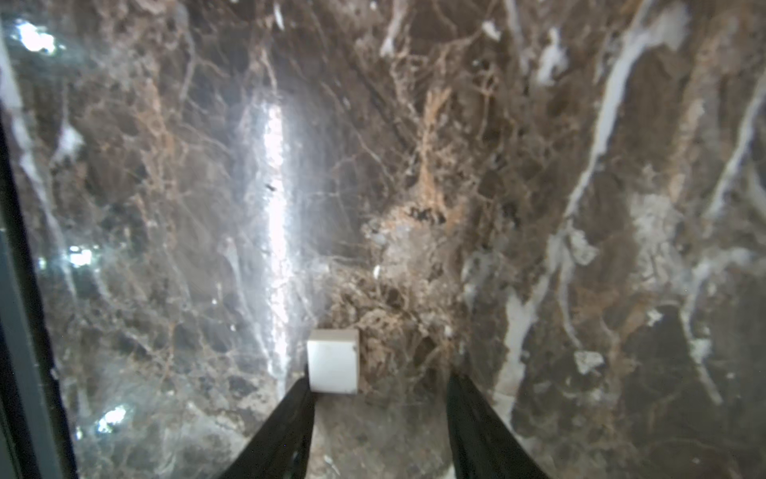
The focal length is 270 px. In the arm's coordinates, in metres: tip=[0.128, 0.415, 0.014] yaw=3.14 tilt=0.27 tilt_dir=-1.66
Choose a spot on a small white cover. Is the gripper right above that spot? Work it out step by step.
Small white cover: at (332, 360)
Going straight down, the gripper lands at: (384, 386)
Gap right in the picture: about -0.018 m
Gap up in the picture: about 0.011 m
Picture right, in the arm's axes = (cos(yaw), sin(yaw)) = (cos(3.14), sin(3.14)) = (-1.000, 0.002)
Picture up, in the arm's axes = (-sin(yaw), cos(yaw)) = (-0.002, -1.000)
Move = gap right * picture right + gap up * picture up = -0.018 * (-1.000, 0.002) + 0.011 * (-0.002, -1.000) = (0.018, -0.011) m
Target = tip + move = (0.128, 0.415) + (0.018, -0.011) = (0.146, 0.404) m
Length of the move = sqrt(0.018^2 + (-0.011)^2) = 0.021 m
Lined up (within 0.02 m)? 0.021 >= 0.02, so no
